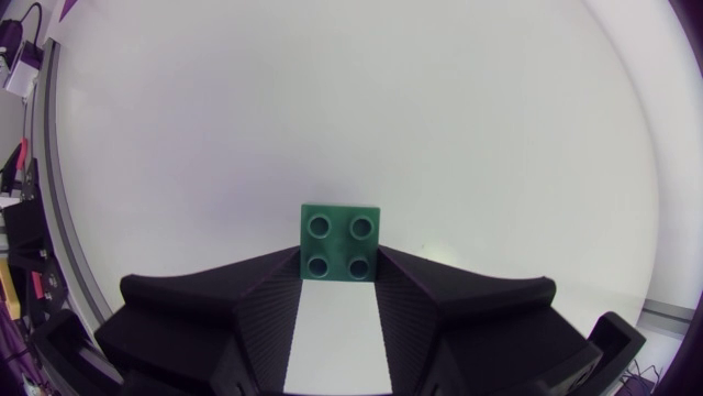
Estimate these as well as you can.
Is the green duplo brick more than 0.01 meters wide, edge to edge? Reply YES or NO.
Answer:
YES.
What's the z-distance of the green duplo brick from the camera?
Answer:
0.099 meters.
